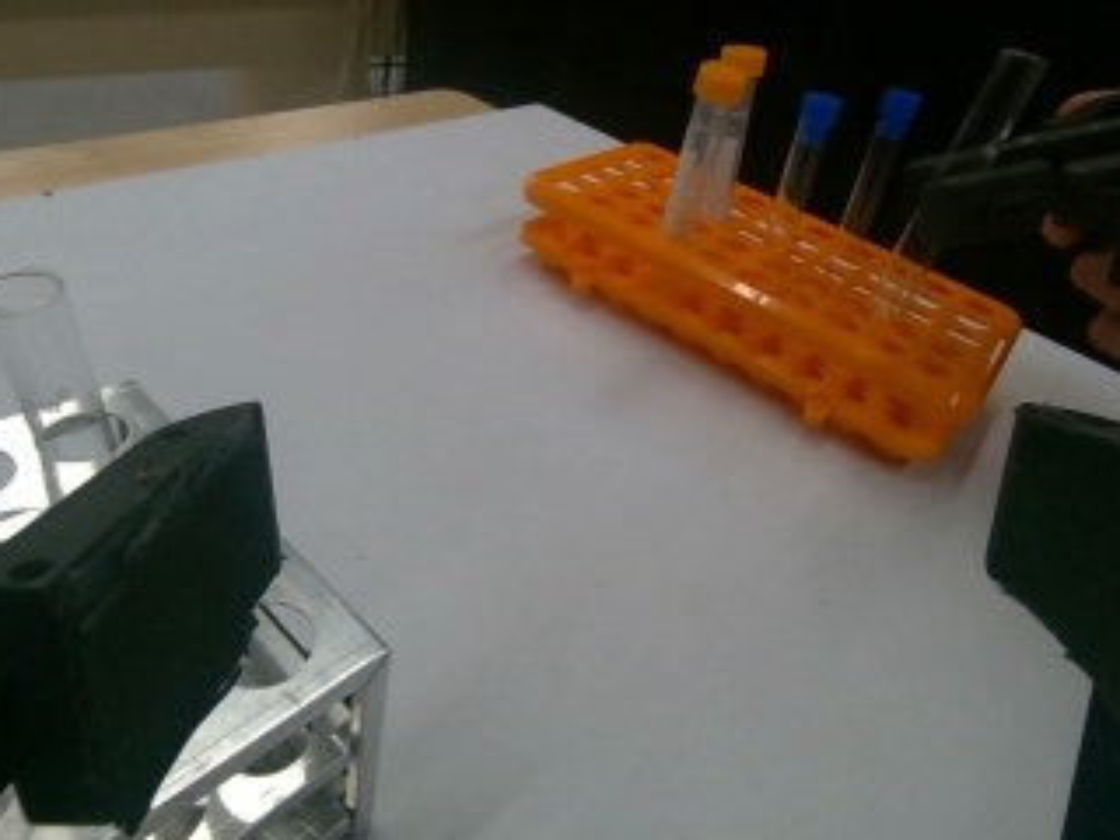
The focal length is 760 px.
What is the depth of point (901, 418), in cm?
33.5
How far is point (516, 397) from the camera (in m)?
0.333
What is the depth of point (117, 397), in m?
0.181
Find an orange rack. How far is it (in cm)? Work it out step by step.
Position in the image: (789, 306)
Opposite edges: (530, 186), (983, 401)
Size in pixels = √((983 - 530)² + (401 - 186)²) = 501 px
Actual size ≈ 23.7 cm
Depth = focal length · actual size / size in pixels = 760 · 23.7 / 501 = 36.0 cm
